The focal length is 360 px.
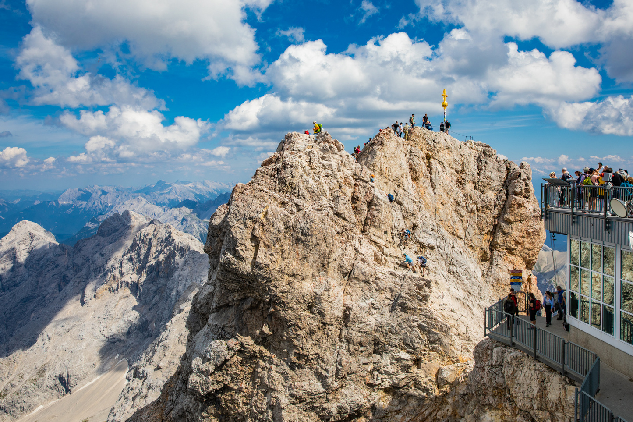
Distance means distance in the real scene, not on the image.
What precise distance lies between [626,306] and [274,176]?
23.2 meters

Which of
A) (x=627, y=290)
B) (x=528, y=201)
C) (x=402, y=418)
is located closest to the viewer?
(x=627, y=290)

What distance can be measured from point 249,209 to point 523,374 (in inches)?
770

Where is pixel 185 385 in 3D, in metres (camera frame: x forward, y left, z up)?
(31.52, 11.35, -15.03)

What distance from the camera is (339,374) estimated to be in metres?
27.2

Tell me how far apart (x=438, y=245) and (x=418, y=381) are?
11.7m

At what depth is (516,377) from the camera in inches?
691

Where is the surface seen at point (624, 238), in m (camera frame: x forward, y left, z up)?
(14.60, -12.28, -1.10)

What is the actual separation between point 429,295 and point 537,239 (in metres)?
14.5

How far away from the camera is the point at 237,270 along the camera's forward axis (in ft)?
86.8

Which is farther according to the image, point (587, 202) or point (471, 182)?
point (471, 182)

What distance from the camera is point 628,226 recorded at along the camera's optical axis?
47.2ft

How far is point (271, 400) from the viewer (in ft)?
88.2

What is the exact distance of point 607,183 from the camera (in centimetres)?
1692

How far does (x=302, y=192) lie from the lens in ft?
96.0

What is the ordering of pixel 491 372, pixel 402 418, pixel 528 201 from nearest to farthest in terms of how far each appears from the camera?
pixel 491 372 → pixel 402 418 → pixel 528 201

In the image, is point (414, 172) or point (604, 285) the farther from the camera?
point (414, 172)

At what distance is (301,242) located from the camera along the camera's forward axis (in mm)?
27331

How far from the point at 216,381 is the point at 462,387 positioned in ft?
58.6

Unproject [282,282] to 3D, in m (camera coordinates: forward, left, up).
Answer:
(26.69, 2.49, -5.24)

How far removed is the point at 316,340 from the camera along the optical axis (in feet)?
88.8

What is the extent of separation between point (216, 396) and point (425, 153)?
29.1 meters

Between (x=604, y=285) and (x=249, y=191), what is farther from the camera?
(x=249, y=191)
